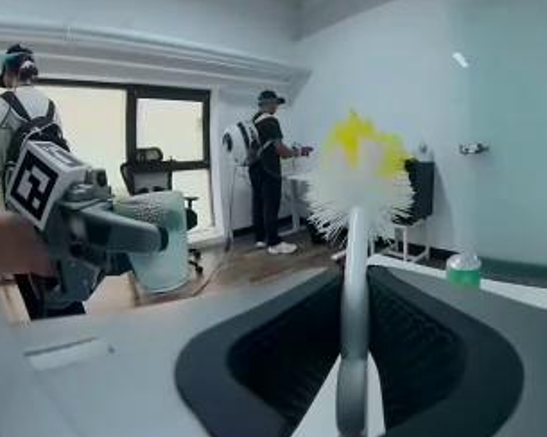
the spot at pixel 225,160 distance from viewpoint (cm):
340.4
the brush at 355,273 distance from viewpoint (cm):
10.8
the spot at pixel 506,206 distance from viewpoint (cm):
156.8
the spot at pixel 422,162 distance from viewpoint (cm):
190.4
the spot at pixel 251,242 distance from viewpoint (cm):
331.5
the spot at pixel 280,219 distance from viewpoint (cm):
366.8
